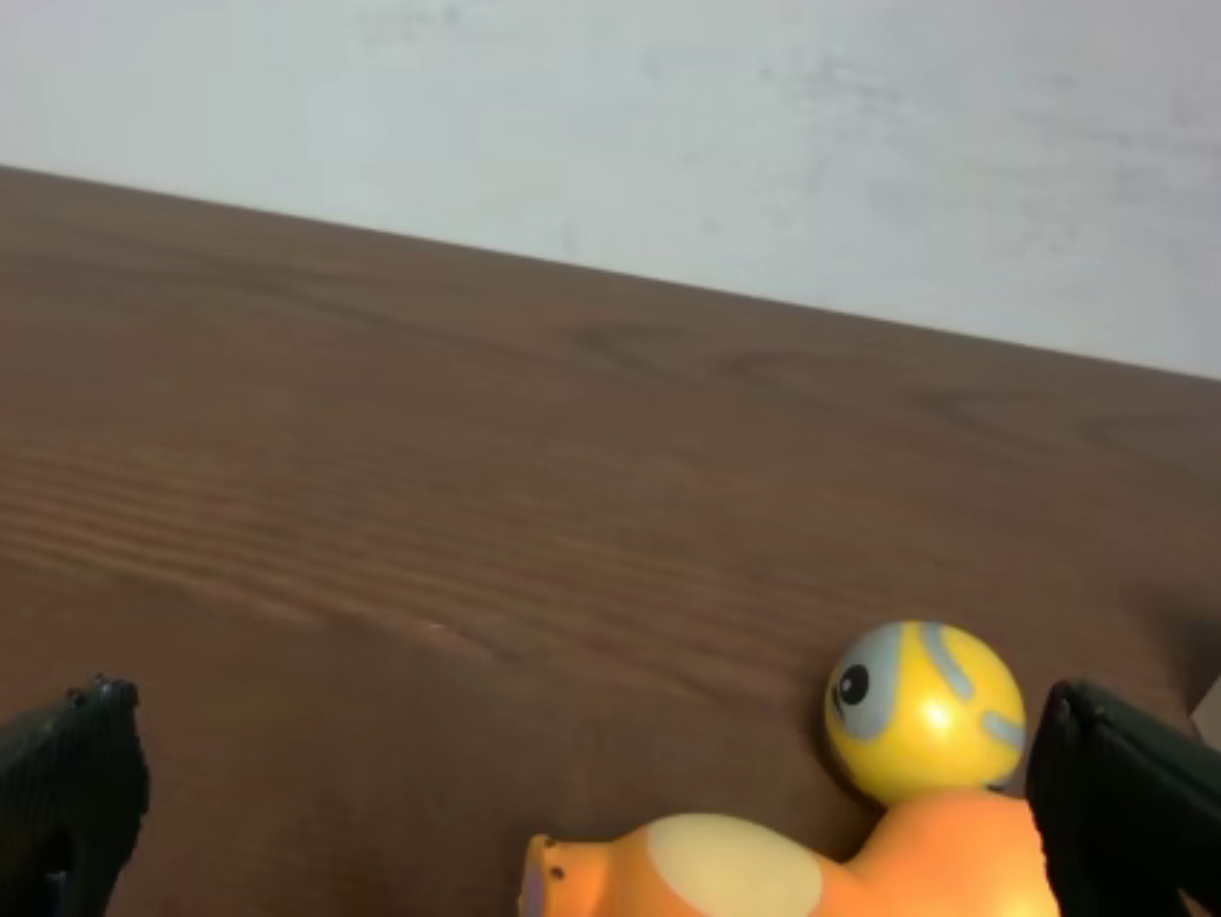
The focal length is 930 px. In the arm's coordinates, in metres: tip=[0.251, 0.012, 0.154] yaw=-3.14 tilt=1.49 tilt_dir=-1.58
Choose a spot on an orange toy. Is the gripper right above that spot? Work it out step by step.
Orange toy: pixel (953, 861)
Where the gripper would land: below the picture
Gap right in the picture ≈ 0.105 m
Gap up in the picture ≈ 0.065 m
Picture right, in the arm's axes = (cos(yaw), sin(yaw)) = (cos(-3.14), sin(-3.14)) = (-1.000, -0.002)
Picture up, in the arm's axes = (-sin(yaw), cos(yaw)) = (0.002, -1.000)
Move = gap right · picture right + gap up · picture up = 0.105 · (-1.000, -0.002) + 0.065 · (0.002, -1.000) = (-0.105, -0.065) m
Goal = tip + move = (0.251, 0.012) + (-0.105, -0.065) = (0.146, -0.053) m
Length of the move = √((-0.105)² + (-0.065)²) = 0.123 m
Lined up (within 0.02 m)? 0.123 ≥ 0.02, so no
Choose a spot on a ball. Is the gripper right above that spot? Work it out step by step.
Ball: pixel (921, 703)
Where the gripper would land: below the picture
Gap right in the picture ≈ 0.117 m
Gap up in the picture ≈ 0.119 m
Picture right, in the arm's axes = (cos(yaw), sin(yaw)) = (cos(-3.14), sin(-3.14)) = (-1.000, -0.002)
Picture up, in the arm's axes = (-sin(yaw), cos(yaw)) = (0.002, -1.000)
Move = gap right · picture right + gap up · picture up = 0.117 · (-1.000, -0.002) + 0.119 · (0.002, -1.000) = (-0.117, -0.119) m
Goal = tip + move = (0.251, 0.012) + (-0.117, -0.119) = (0.134, -0.107) m
Length of the move = √((-0.117)² + (-0.119)²) = 0.167 m
Lined up (within 0.02 m)? 0.167 ≥ 0.02, so no
